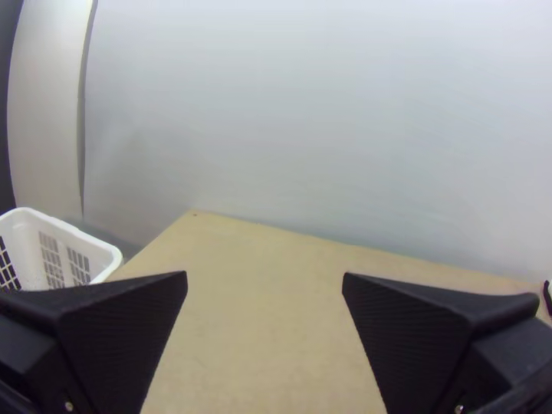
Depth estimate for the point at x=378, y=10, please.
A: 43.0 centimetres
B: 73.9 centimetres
A
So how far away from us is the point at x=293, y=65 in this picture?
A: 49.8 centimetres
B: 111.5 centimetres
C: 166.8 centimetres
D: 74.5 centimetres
A
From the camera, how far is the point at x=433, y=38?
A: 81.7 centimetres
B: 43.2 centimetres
B
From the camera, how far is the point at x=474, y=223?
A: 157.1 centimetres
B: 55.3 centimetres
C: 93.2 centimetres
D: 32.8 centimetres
B
